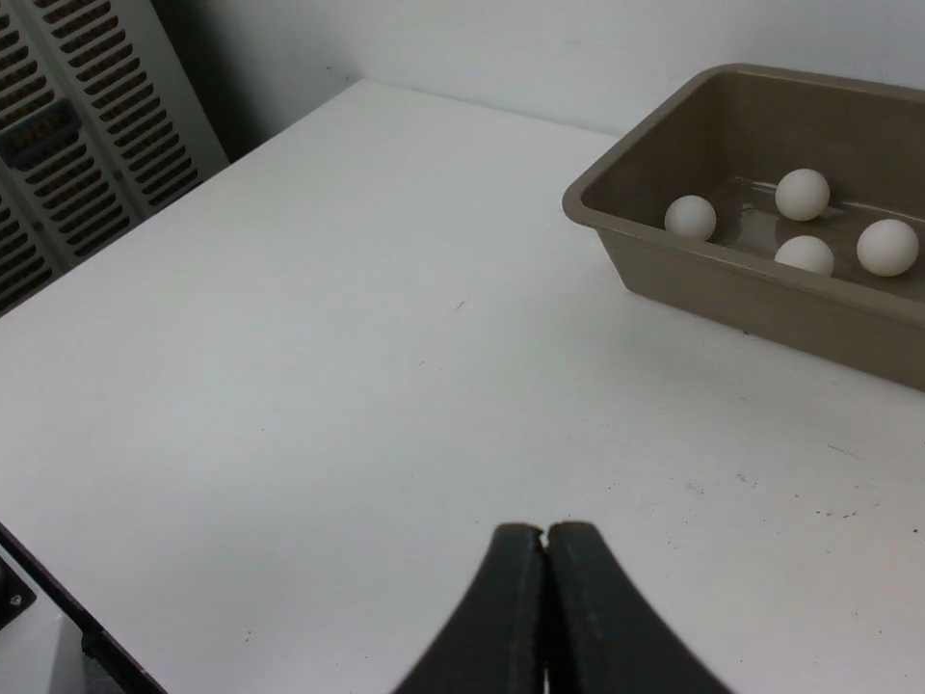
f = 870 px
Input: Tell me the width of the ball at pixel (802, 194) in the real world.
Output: 3.9 cm
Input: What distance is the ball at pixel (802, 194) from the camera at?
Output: 66.5 cm
